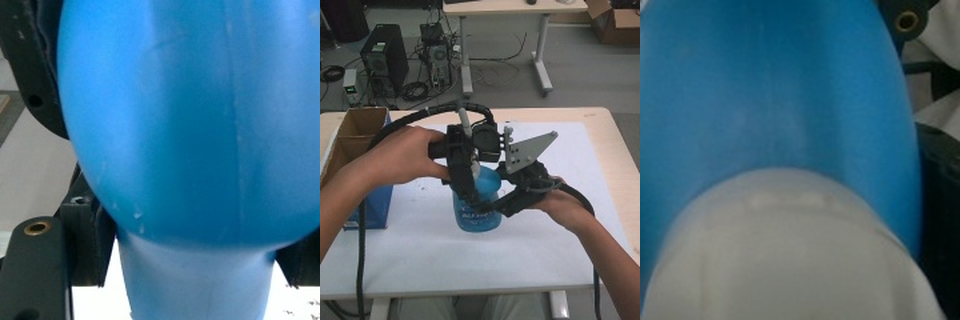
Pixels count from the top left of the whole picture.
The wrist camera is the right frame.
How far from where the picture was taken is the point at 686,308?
3.9cm

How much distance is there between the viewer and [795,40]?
69mm

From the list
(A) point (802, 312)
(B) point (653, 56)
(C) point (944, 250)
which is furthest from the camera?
(C) point (944, 250)

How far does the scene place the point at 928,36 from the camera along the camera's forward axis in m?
0.492

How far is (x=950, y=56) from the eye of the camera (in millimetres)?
507

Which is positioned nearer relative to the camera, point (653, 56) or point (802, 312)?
point (802, 312)

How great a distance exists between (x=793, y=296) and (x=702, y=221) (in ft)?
0.035

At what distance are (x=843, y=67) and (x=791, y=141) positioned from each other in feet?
0.073

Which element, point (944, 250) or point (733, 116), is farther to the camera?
point (944, 250)

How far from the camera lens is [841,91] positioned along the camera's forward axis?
6.8 cm

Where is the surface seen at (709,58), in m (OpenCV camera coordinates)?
(-0.011, -0.013, 0.055)

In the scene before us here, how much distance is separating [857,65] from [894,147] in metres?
0.014

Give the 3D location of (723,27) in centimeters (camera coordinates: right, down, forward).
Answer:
(-1.2, -2.0, 6.7)

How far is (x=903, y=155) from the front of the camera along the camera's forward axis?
0.076 m

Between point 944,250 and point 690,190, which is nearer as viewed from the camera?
point 690,190

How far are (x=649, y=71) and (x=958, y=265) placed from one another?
7.5 centimetres

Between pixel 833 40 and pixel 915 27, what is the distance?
0.025m

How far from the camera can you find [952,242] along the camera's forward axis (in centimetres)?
10.2

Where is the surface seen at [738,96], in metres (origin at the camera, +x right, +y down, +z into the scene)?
(-0.007, -0.008, 0.053)

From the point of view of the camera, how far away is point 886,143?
0.067 meters

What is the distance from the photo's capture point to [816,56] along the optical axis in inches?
2.72

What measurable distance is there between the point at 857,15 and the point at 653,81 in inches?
1.32

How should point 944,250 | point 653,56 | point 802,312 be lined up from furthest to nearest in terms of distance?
1. point 944,250
2. point 653,56
3. point 802,312
